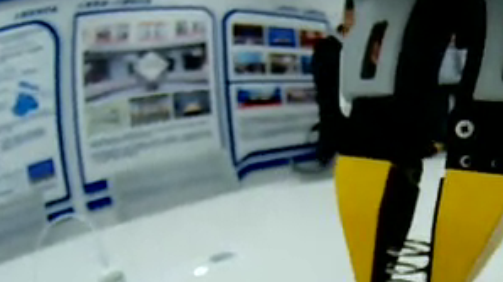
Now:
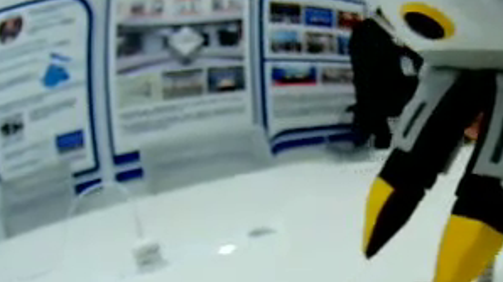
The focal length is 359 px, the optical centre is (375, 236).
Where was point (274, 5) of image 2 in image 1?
[237, 27]
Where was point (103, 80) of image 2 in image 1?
[72, 108]
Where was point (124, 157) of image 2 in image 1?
[93, 186]
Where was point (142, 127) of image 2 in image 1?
[111, 154]
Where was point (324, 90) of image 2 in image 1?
[289, 110]
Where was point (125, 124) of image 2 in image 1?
[94, 152]
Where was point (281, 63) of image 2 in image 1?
[245, 85]
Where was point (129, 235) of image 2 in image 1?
[99, 263]
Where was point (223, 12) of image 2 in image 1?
[187, 36]
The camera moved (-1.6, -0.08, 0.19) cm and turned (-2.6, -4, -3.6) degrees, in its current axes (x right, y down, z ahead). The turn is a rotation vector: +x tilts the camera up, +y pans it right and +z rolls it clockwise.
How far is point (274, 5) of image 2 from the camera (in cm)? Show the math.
In image 1: (237, 27)
Lens distortion: too large to triangulate
Estimated depth ≈ 197.0 cm
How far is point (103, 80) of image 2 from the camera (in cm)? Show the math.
In image 1: (72, 108)
Lens distortion: too large to triangulate
Estimated depth ≈ 139.7 cm
